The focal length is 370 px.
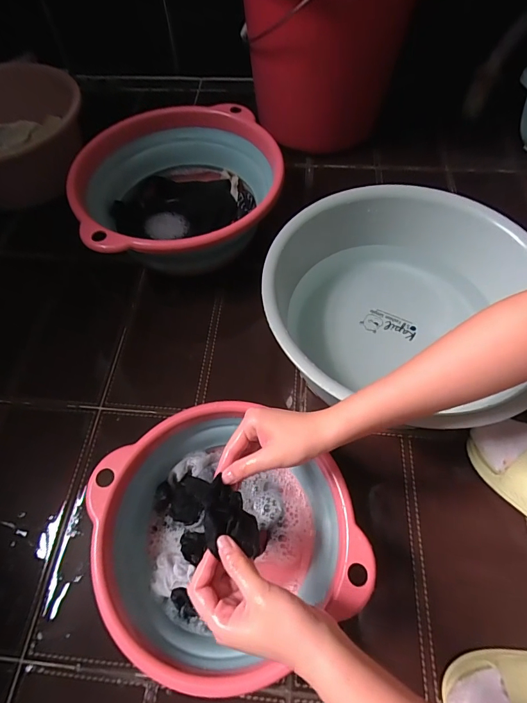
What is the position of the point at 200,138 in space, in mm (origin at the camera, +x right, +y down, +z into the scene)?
(-125, -423, 745)

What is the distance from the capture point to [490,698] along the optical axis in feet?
1.24

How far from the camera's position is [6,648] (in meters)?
0.43

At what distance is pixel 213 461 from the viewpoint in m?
0.50

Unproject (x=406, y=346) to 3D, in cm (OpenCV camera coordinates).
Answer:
(22.6, -0.9, 59.3)

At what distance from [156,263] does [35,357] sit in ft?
1.18

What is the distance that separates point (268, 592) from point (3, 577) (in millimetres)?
390

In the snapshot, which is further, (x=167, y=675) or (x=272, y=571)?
(x=272, y=571)

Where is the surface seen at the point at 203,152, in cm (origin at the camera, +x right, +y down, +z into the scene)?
(-12.2, -40.4, 76.1)

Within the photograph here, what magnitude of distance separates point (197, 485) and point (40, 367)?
1.712 ft

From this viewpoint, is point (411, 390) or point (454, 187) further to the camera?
point (454, 187)

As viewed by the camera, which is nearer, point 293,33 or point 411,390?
point 411,390

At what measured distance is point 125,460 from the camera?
1.397ft

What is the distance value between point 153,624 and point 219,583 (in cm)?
13.7

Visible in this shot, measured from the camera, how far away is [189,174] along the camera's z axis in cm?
78.5

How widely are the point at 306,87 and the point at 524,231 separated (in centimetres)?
61.6

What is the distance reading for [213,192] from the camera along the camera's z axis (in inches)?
28.97

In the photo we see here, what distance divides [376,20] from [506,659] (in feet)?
3.16

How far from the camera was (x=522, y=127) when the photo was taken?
836 millimetres

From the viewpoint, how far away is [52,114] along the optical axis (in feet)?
2.85

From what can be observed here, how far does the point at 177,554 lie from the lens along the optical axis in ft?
1.46

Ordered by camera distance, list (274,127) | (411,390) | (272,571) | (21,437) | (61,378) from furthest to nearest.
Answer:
(274,127)
(61,378)
(21,437)
(272,571)
(411,390)

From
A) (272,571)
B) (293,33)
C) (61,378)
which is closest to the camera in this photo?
(272,571)
